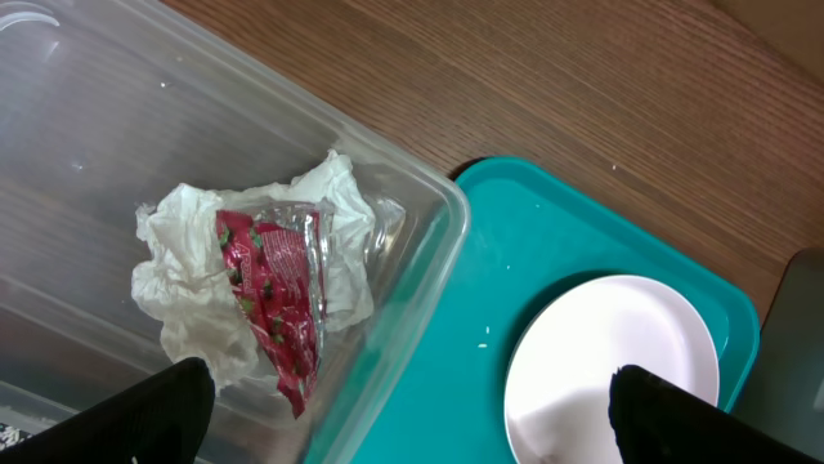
The along-axis distance from the fingertips to the red wrapper works out to 14 cm.
Distance from the fingertips to the teal serving tray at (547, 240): 26 cm.
Along where the gripper points, the separation between its tips and the white bowl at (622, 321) is 20 cm.
For the fingers to line up with the red wrapper, the hand should shift 8 cm to the left.
Measured left/right from the fingertips, the white bowl sits 17 cm to the right.
